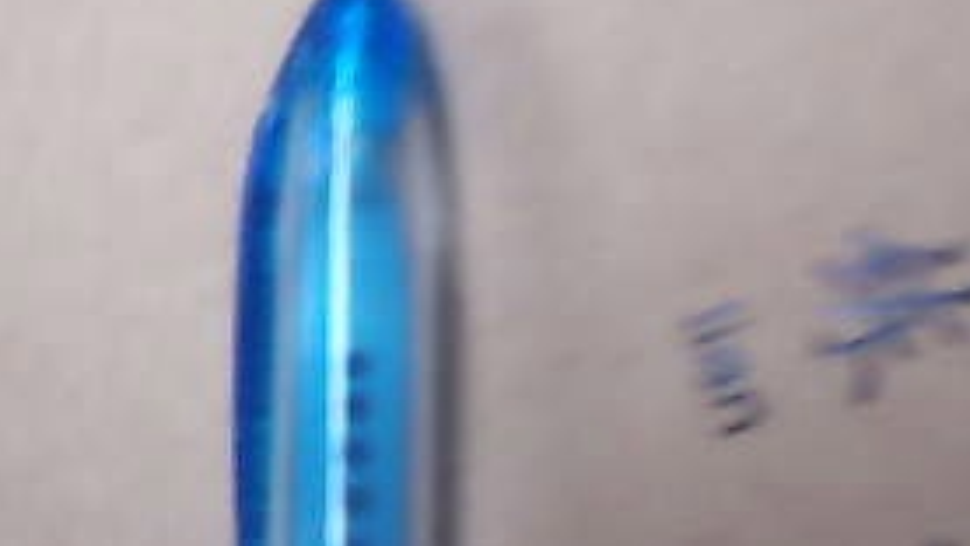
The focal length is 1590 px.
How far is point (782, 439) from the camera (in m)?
0.122
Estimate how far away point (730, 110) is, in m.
0.125
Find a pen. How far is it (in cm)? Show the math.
Position in the image: (341, 330)
Edges: (238, 540), (434, 545)
Size in the image = √((434 − 238)² + (545 − 540)²) = 196 px
Real size ≈ 1.6 cm
Distance = focal length × real size ÷ size in the image = 1590 × 1.6 ÷ 196 = 13.0 cm
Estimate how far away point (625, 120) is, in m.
0.127
